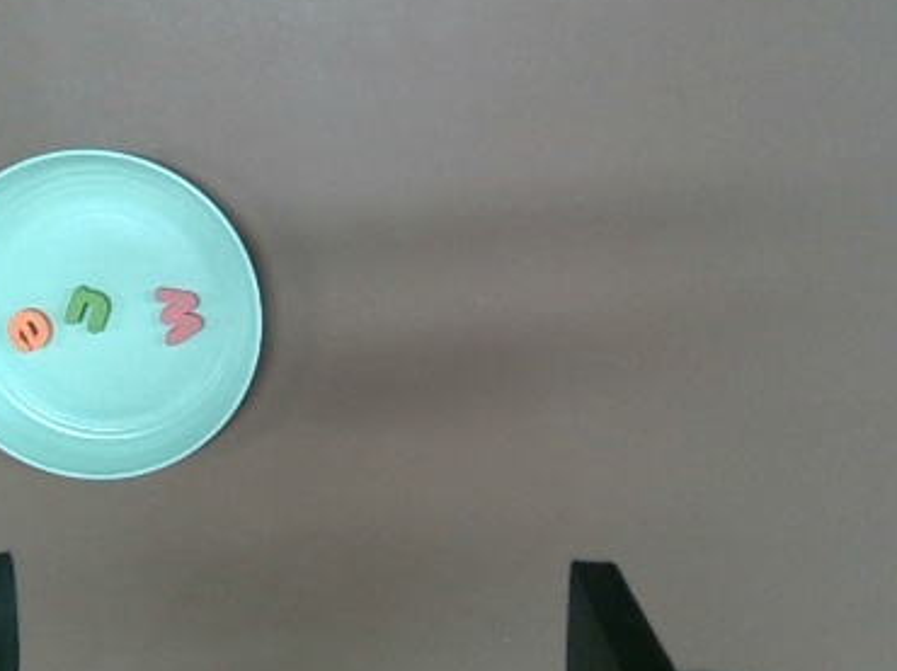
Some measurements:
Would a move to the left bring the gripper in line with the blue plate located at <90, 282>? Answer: Yes
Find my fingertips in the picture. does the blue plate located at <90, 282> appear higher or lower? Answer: Higher
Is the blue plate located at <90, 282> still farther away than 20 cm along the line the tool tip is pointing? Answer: Yes
